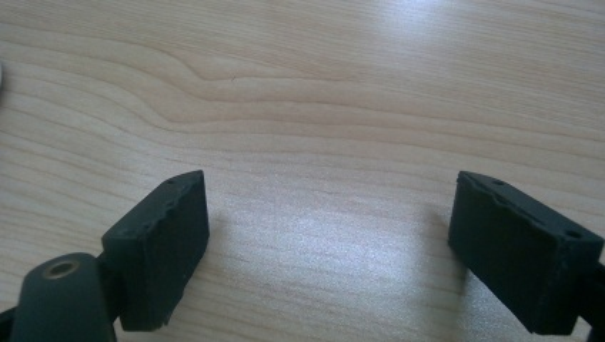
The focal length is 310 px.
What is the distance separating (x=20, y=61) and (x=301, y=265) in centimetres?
15.8

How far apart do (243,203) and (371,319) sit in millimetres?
56

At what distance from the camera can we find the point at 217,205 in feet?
0.357

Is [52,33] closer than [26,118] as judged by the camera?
No

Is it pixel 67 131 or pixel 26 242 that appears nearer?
pixel 26 242

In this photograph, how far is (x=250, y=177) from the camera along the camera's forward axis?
0.114 meters

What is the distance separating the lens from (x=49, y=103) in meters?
0.130

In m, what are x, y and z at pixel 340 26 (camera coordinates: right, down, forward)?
(0.019, -0.071, 0.152)

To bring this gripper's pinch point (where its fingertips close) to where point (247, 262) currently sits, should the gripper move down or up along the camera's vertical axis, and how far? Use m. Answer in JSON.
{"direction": "down", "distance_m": 0.023}

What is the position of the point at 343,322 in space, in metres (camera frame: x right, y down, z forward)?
(0.012, 0.045, 0.092)

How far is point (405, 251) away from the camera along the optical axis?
102 millimetres

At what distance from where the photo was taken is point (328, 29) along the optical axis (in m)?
0.151

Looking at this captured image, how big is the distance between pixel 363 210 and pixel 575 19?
152 mm

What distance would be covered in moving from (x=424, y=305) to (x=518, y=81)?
4.22 inches

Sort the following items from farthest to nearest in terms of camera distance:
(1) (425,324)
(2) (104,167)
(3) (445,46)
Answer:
(3) (445,46) → (2) (104,167) → (1) (425,324)

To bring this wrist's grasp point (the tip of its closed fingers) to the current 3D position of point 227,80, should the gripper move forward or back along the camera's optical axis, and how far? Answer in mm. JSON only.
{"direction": "forward", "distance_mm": 24}

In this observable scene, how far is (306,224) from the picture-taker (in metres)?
0.106

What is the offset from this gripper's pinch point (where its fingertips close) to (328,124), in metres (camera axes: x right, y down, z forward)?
(0.002, -0.025, 0.012)

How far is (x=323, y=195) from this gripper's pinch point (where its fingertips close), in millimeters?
3

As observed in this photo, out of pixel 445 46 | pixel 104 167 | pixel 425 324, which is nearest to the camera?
pixel 425 324

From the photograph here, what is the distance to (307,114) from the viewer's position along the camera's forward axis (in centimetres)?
12.7

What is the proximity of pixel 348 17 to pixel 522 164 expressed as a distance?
0.103 meters

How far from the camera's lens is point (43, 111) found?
0.128 meters

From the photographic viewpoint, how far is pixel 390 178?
11.4cm

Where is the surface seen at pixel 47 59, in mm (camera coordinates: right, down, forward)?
(-118, -52, 143)

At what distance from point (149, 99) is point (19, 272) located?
76mm

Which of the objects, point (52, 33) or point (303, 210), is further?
point (52, 33)
